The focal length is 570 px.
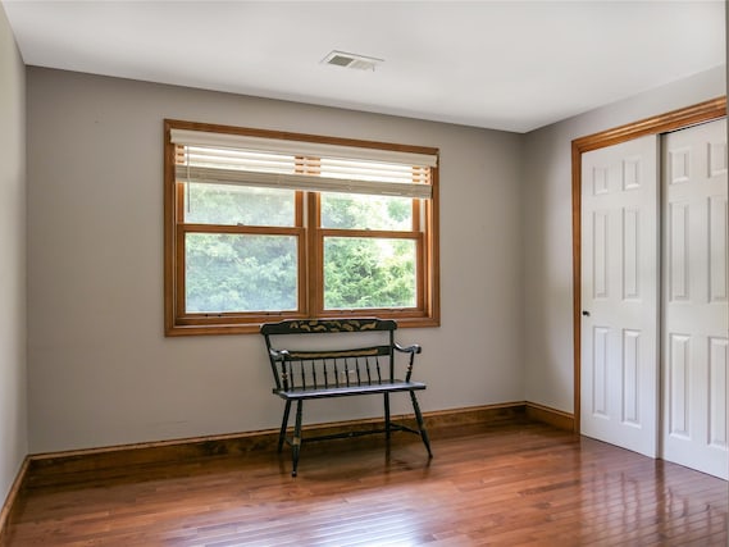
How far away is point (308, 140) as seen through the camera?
3.90 metres

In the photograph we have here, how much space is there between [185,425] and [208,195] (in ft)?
4.80

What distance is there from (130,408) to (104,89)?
1907 mm

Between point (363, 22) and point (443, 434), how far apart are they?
2.84 meters

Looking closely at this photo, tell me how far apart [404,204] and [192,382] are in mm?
1974

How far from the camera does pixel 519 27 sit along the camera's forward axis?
8.89 ft

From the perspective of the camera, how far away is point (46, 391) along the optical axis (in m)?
3.23

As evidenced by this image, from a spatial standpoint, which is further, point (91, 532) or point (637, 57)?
point (637, 57)

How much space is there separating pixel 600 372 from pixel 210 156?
3004 mm

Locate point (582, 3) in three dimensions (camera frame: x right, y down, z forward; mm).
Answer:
(944, -1172, 2480)

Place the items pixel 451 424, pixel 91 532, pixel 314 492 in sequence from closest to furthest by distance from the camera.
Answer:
pixel 91 532 → pixel 314 492 → pixel 451 424

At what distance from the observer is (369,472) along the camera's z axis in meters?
3.33

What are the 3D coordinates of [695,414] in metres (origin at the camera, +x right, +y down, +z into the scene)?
(1.92, 0.82, 3.33)

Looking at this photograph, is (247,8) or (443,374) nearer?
(247,8)

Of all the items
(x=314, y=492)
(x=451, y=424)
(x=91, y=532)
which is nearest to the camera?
(x=91, y=532)

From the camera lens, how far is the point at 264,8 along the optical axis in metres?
2.54

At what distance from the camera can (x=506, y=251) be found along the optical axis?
463cm

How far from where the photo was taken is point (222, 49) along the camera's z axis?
9.78 feet

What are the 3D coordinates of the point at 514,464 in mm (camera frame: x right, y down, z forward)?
(909, 1157, 3466)

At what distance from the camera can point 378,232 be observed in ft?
13.7

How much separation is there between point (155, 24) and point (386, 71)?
4.14 ft

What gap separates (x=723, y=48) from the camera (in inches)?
116
